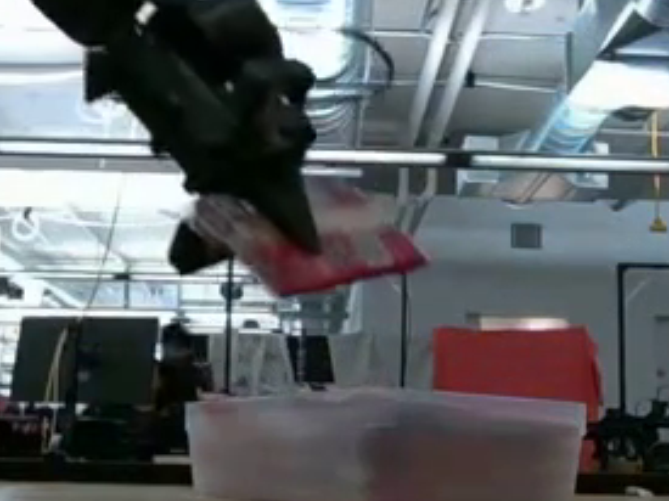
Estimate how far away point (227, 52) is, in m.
0.598
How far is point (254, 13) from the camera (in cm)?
61.3
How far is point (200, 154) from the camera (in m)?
0.551
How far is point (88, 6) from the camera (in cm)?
54.8
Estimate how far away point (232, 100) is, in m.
0.507
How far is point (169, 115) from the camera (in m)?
0.555
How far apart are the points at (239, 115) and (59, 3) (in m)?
0.171
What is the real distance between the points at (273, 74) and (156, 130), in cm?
12.0
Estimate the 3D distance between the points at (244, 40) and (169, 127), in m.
0.104
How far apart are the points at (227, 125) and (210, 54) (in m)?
0.082
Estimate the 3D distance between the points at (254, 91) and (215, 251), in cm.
17.0
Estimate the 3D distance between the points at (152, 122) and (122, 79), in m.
0.038
